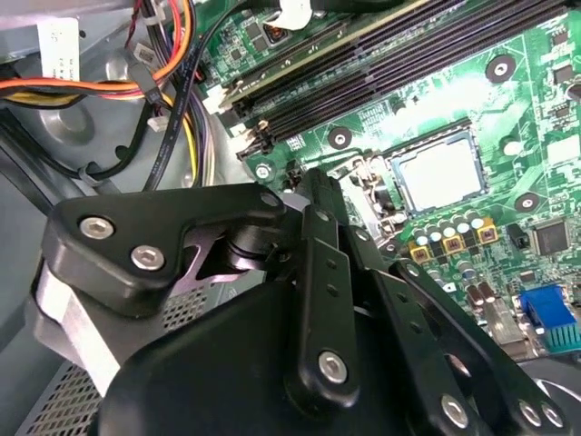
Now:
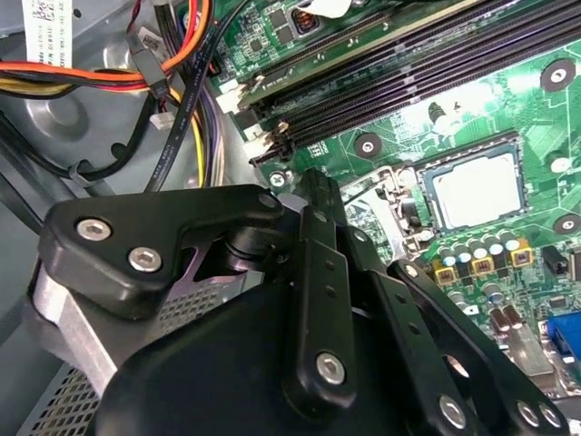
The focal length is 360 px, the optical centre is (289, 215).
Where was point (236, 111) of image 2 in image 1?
[221, 111]
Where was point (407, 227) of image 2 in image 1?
[380, 210]
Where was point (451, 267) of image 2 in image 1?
[424, 246]
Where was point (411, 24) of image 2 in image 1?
[357, 32]
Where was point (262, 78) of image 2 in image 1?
[242, 82]
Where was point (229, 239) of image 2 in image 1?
moved
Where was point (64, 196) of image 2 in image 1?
[75, 195]
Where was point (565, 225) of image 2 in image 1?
[524, 204]
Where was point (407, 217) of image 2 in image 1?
[380, 202]
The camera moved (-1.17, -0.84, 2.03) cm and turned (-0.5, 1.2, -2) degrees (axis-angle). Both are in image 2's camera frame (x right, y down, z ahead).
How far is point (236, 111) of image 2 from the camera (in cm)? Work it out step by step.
Same point in image 1: (221, 111)
Lens distortion: small
With the camera's turn undone = (221, 111) rotated by (0.5, -1.2, 2) degrees = (217, 105)
Parallax in x = 217 - 236 = -19 px
Pixels from centre = 217 - 289 = -72 px
Depth = (focal length · move right - pixels from centre · move ahead) / parallax = (360 · (-1.17) - (-72) · 2.03) / (-19) = (-421.2 - (-146.16)) / (-19) = -275.04 / (-19) = 14.5 cm
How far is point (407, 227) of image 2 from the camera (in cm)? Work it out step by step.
Same point in image 1: (380, 210)
Lens distortion: small
With the camera's turn undone = (380, 210) rotated by (0.5, -1.2, 2) degrees = (372, 210)
Parallax in x = 372 - 407 = -35 px
Pixels from centre = 372 - 289 = 83 px
Depth = (focal length · move right - pixels from centre · move ahead) / parallax = (360 · (-1.17) - 83 · 2.03) / (-35) = (-421.2 - 168.49) / (-35) = -589.69 / (-35) = 16.8 cm
